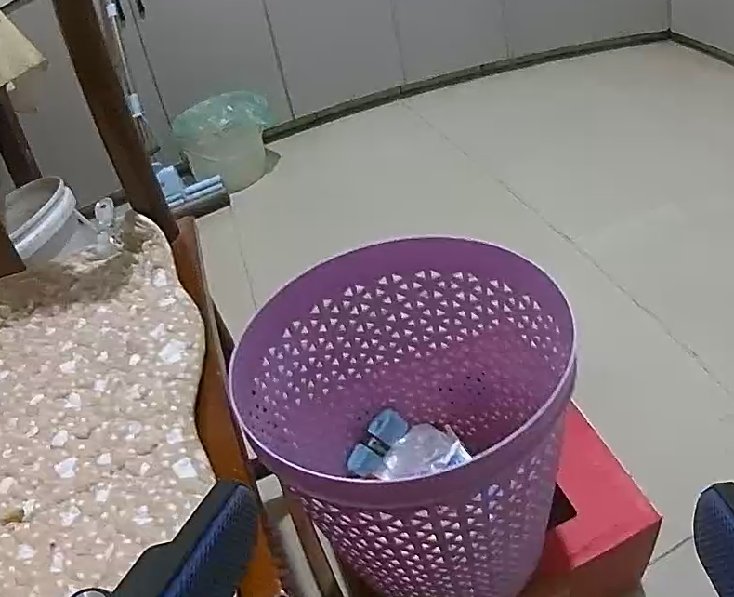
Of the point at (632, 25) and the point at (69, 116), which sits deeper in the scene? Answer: The point at (632, 25).
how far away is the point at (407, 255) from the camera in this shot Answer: Approx. 0.43m.
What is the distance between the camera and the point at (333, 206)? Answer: Approx. 1.34m.
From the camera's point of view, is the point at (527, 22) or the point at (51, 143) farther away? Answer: The point at (527, 22).
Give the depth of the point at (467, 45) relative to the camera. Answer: Approx. 1.75m.
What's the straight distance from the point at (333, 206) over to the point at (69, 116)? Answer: Approx. 0.87m.
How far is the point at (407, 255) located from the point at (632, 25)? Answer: Approx. 2.02m.
